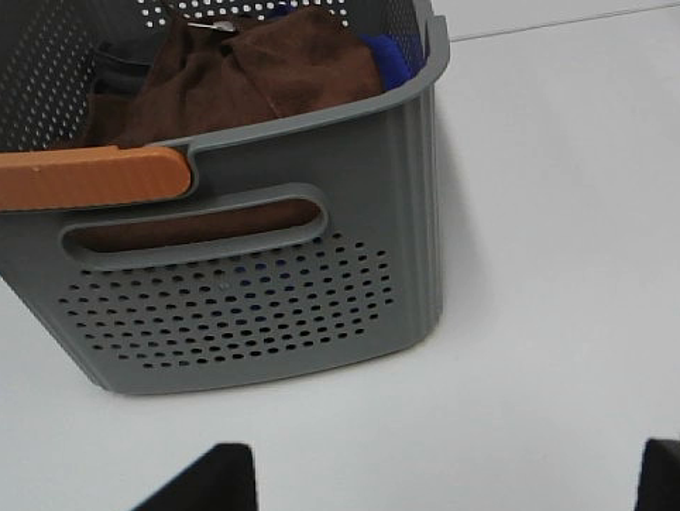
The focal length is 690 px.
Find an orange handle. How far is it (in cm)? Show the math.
Pixel: (89, 178)
Edges: (90, 147), (94, 206)
Size in pixels = sqrt((94 - 90)**2 + (206 - 147)**2) = 59 px
Actual size ~ 2.4 cm
Distance = focal length * actual size / size in pixels = 690 * 2.4 / 59 = 28.1 cm
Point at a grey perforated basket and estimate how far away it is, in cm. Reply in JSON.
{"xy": [237, 312], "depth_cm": 37.8}
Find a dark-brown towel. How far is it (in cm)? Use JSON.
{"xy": [237, 72], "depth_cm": 45.9}
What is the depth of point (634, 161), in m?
0.567
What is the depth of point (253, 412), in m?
0.428
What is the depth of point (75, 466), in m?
0.410
